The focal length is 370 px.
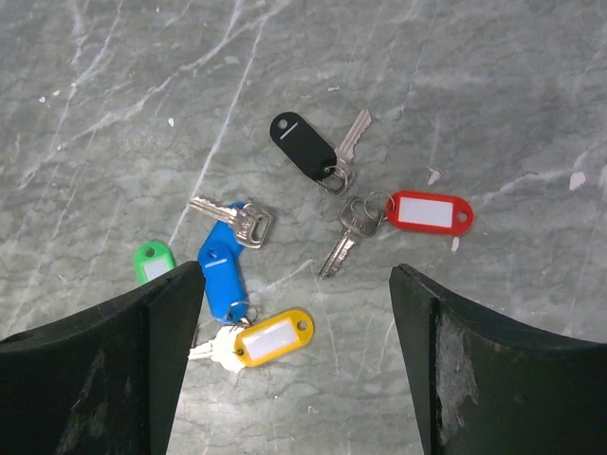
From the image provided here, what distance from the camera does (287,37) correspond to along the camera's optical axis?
0.23 metres

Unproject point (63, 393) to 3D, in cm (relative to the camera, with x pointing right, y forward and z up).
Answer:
(-4.3, 6.4, -2.9)

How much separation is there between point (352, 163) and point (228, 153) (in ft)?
0.25

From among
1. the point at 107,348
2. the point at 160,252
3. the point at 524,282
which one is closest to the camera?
the point at 107,348

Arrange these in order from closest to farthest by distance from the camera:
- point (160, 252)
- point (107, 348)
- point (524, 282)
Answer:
point (107, 348) < point (524, 282) < point (160, 252)

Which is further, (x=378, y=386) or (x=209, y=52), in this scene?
(x=209, y=52)

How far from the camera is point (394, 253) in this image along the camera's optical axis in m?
0.21

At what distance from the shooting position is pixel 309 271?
0.723 feet

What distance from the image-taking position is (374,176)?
0.22 meters

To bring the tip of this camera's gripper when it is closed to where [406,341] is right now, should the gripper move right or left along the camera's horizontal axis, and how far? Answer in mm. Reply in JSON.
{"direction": "right", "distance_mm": 35}

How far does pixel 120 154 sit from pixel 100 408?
0.651ft

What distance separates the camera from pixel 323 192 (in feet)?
0.73

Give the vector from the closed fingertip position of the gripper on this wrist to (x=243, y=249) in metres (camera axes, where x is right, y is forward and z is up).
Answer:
(-0.038, 0.077, 0.002)

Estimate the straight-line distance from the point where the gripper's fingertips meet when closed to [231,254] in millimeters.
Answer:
86

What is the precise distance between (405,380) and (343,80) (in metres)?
0.18

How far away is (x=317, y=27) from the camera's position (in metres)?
0.23

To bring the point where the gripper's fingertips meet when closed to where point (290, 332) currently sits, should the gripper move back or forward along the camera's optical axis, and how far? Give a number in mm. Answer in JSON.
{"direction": "forward", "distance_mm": 67}

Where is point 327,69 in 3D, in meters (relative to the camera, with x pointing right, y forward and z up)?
(0.010, 0.225, 0.094)

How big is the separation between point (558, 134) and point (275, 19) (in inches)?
7.09

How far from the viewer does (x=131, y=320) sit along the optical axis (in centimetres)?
9.1

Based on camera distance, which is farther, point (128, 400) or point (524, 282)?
point (524, 282)

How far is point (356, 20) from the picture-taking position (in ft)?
0.74

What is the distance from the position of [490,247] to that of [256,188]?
0.14 m

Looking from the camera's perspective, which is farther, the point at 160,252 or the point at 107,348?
the point at 160,252

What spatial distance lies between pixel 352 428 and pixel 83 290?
18.7 centimetres

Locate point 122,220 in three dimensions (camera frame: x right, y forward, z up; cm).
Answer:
(-11.9, 23.6, 0.3)

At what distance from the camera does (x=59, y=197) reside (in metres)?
0.24
